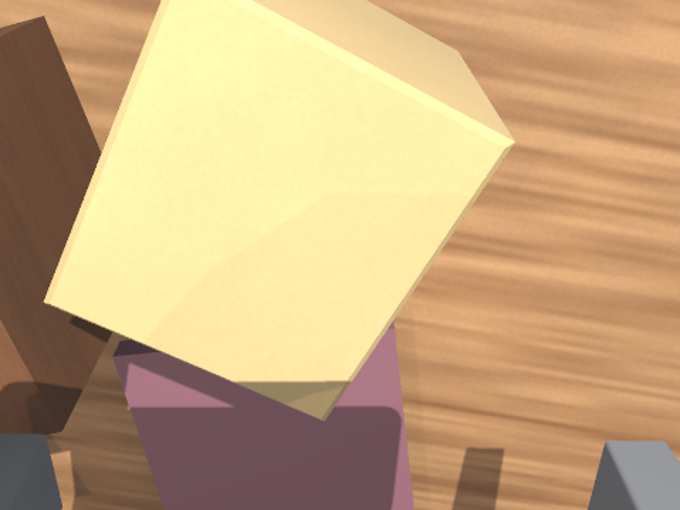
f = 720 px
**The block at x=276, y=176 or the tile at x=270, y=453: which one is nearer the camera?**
block

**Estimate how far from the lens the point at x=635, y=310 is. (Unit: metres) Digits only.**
0.171

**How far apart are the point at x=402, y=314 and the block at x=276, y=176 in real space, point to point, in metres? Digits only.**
0.084

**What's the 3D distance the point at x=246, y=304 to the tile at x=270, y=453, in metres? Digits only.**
0.091

